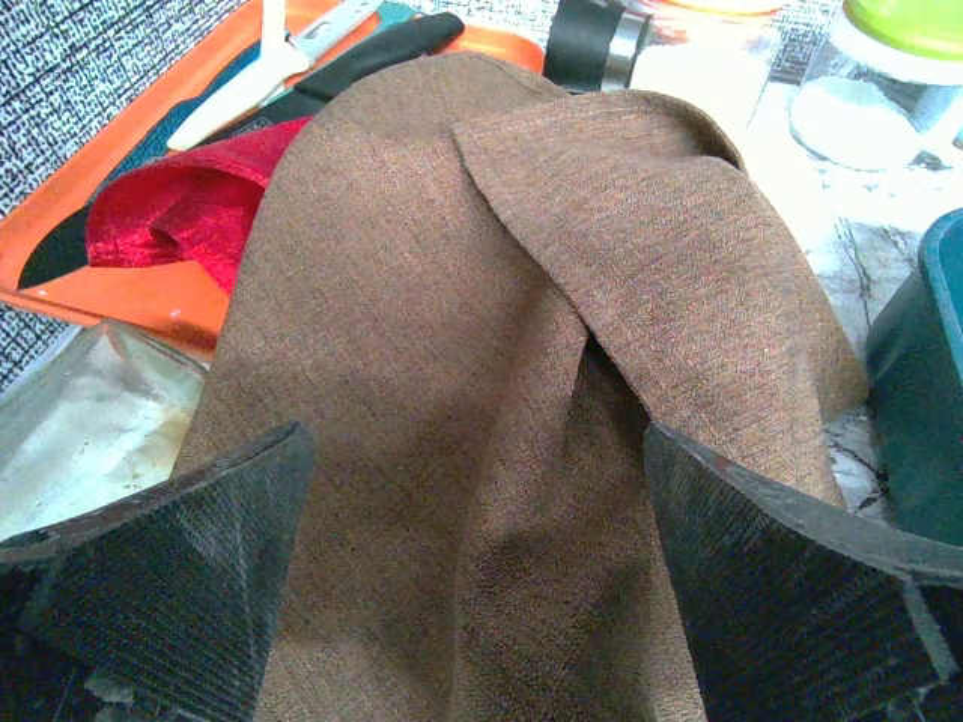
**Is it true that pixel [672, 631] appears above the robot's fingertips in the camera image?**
No.

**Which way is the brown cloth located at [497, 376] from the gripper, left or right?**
Right.

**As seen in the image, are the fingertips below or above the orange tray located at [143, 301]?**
Below.

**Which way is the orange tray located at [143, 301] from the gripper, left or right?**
Left.

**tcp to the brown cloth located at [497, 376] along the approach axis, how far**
~4.1cm.

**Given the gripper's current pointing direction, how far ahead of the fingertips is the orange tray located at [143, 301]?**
~10.9cm.

